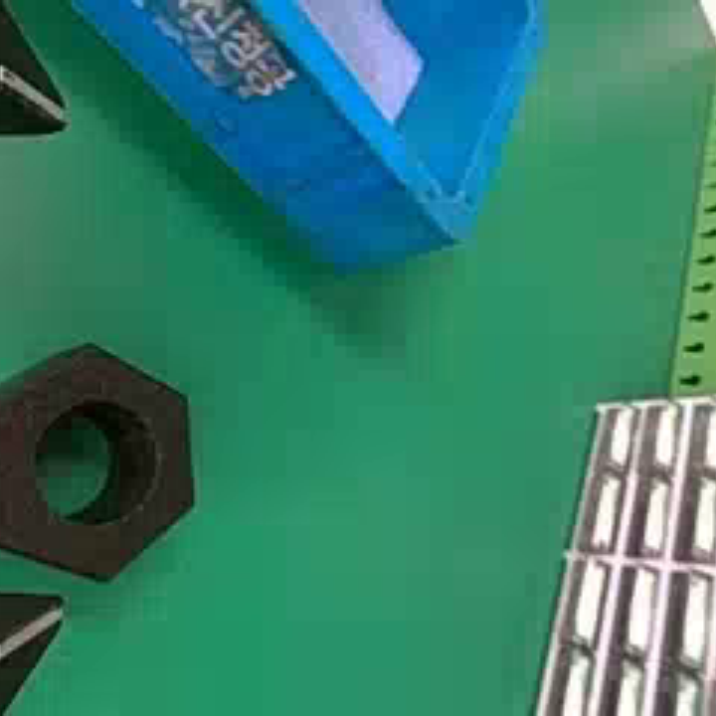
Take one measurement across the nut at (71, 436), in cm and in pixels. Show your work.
Physical span: about 8.7 cm
Opposite edges: (71, 350), (71, 571)
Span in the image = 571 - 350 = 221 px
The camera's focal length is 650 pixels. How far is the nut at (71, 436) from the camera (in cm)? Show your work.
Distance from the camera = focal length * physical span / span in the image = 650 * 8.7 / 221 = 25.6 cm
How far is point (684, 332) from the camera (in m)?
0.836
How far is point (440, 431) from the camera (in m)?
0.492
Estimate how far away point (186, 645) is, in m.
0.329
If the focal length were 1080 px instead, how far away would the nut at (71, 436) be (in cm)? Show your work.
Distance from the camera = focal length * physical span / span in the image = 1080 * 8.7 / 221 = 42.5 cm
